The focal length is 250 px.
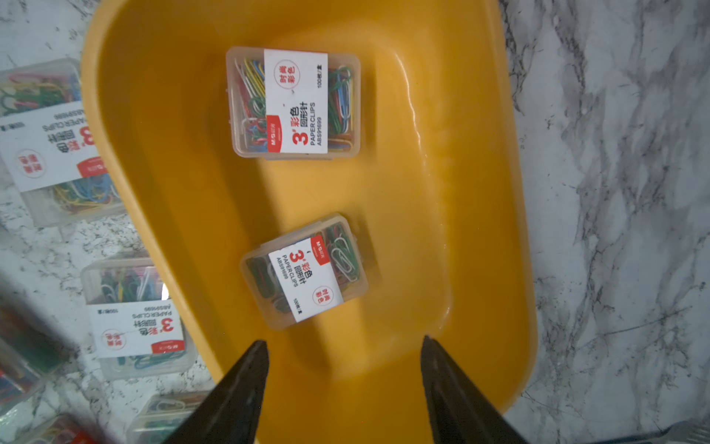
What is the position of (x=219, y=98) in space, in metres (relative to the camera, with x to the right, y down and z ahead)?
(-0.073, -0.063, 0.143)

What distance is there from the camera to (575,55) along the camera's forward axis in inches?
7.38

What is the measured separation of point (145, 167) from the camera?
0.102 m

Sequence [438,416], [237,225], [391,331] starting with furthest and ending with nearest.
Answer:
[391,331] → [237,225] → [438,416]

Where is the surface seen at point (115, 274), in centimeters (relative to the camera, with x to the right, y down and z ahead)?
(-13.2, 3.2, 14.3)

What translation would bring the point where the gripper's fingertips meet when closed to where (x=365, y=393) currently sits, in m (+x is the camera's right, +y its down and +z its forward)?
(0.014, 0.075, 0.092)

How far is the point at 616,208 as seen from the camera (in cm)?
22.1

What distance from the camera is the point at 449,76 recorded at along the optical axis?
13.7 centimetres

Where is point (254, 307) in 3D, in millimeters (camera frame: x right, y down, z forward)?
(-57, 53, 154)

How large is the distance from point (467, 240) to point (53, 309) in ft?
0.904

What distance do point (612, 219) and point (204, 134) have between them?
335 millimetres

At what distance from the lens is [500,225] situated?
0.452 ft

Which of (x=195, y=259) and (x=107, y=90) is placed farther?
(x=195, y=259)

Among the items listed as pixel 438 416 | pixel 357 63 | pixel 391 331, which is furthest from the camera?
pixel 391 331

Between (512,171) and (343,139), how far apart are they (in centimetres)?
8.9

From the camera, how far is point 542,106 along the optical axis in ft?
0.626

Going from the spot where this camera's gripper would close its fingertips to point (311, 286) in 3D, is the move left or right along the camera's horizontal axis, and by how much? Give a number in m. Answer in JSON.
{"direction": "left", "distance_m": 0.022}

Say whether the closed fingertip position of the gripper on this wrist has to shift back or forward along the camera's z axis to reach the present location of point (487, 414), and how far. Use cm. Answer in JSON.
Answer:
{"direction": "back", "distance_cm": 3.2}

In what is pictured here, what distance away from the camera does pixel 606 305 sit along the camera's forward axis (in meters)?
0.240

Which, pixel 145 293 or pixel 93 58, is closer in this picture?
pixel 93 58

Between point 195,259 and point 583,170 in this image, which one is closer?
point 195,259

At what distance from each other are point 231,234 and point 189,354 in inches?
3.09

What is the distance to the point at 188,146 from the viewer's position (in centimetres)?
13.4

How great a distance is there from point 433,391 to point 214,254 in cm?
11.8

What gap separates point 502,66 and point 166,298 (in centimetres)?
21.0

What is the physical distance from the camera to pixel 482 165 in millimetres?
138

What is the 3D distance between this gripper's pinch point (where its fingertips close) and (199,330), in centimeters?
6.5
